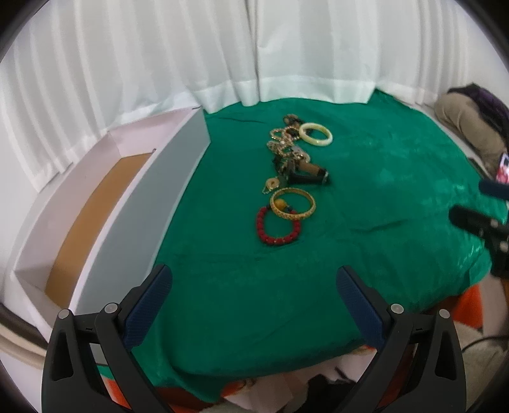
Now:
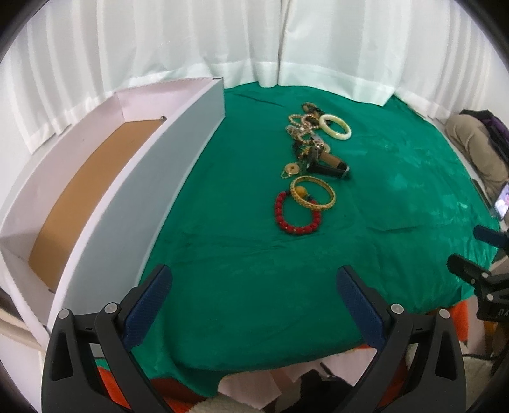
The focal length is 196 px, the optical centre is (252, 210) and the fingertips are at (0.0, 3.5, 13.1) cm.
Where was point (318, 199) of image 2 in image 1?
[297, 209]
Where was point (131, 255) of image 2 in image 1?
[132, 276]
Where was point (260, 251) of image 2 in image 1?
[243, 264]
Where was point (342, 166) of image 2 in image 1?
[322, 172]
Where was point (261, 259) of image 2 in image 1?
[244, 271]
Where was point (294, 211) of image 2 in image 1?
[274, 223]
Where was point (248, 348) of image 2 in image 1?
[239, 353]
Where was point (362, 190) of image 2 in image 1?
[345, 192]
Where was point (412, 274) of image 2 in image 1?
[405, 270]
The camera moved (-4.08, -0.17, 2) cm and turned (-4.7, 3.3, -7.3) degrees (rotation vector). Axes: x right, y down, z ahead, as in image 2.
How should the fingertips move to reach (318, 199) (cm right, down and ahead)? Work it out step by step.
Match in image 1: (297, 209)
Lens distortion: small
Without the rotation = (297, 209) rotated by (4.7, -3.3, 7.3) degrees = (286, 198)
Disparity in x = 286 − 318 = -32 px
Pixels from centre = 286 − 252 = 34 px
Depth = (focal length × move right − pixels from centre × move ahead) / disparity = (196 × (-4.08) − 34 × 2) / (-32) = (-799.68 − 68) / (-32) = -867.68 / (-32) = 27.1 cm
Right of the camera ≈ 9.5 cm
Down from the camera ≈ -1.5 cm
From the fingertips = (right, down, depth) − fingertips = (9.5, -1.5, 27.1) − (0.0, 3.5, 13.1) = (9.5, -5.0, 14.0) cm
If I closed now, would that point be between the fingertips? no
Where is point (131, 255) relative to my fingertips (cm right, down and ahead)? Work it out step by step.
Match in image 1: (132, 276)
Lens distortion: too large to triangulate
Estimated depth ≈ 17.5 cm
Right of the camera ≈ -12.8 cm
Down from the camera ≈ 4.8 cm
From the fingertips = (right, down, depth) − fingertips = (-12.8, 4.8, 17.5) − (0.0, 3.5, 13.1) = (-12.8, 1.3, 4.4) cm
If I closed now, would that point be between the fingertips? no
